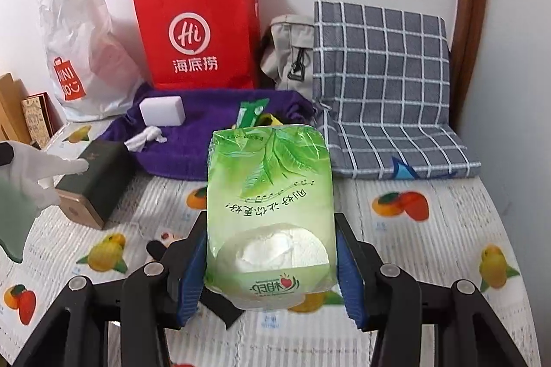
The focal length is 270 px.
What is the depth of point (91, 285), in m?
0.062
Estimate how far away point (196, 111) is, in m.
0.516
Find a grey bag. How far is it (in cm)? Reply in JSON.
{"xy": [287, 60], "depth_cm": 49.5}
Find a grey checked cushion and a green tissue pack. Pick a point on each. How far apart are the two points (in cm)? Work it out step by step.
Grey checked cushion: pixel (380, 64), depth ≈ 41.0 cm
Green tissue pack: pixel (270, 197), depth ≈ 10.7 cm
Difference across the image ≈ 24.7 cm
Depth difference = 41.0 - 10.7 = 30.3 cm
Straight-line distance = sqrt(difference across the image^2 + depth difference^2) = sqrt(24.7^2 + 30.3^2) = 39.1 cm
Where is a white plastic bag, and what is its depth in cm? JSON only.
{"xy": [94, 78], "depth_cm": 43.6}
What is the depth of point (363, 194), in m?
0.340
